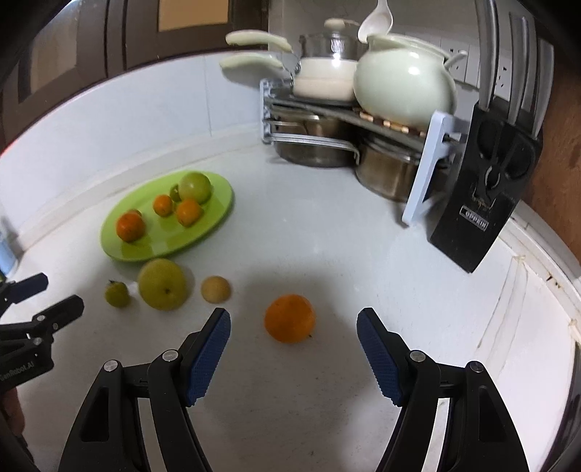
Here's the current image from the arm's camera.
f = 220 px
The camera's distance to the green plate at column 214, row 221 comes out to 0.265 m.
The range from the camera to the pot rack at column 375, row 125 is 0.249 m.
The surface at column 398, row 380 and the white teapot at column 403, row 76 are 0.297 m apart.
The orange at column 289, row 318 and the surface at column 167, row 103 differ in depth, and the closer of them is the orange at column 289, row 318.
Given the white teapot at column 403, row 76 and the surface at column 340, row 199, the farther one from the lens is the surface at column 340, row 199.
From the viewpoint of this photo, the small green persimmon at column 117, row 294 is 0.178 m away.
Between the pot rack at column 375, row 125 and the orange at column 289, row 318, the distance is 0.259 m.
